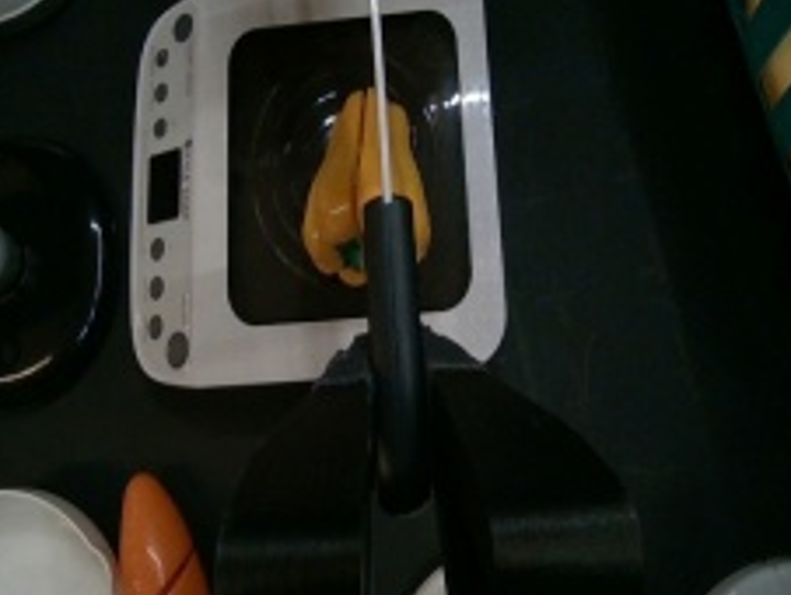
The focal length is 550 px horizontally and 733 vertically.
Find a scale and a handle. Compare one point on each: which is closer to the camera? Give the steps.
Scale: at (243, 85), depth ≈ 26.7 cm
Handle: at (397, 341), depth ≈ 11.3 cm
Comparison: 11.3 < 26.7
Answer: handle
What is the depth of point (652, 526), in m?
0.249
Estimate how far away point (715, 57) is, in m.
0.281
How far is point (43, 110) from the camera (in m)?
0.311
